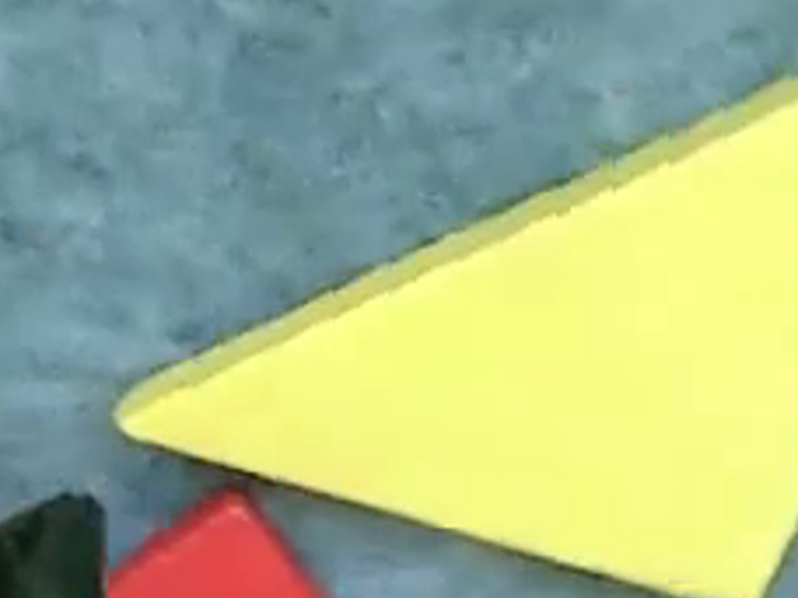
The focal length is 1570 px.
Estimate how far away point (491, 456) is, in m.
0.15
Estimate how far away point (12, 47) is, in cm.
15.6
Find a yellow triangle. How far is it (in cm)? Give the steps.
Pixel: (610, 379)
Opposite edges: (575, 182), (764, 591)
Apparent span = sqrt((764 - 575)^2 + (591 - 182)^2) = 451 px
Real span: about 4.6 cm
Distance = focal length * real span / apparent span = 1570 * 4.6 / 451 = 16.0 cm
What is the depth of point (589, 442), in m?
0.15
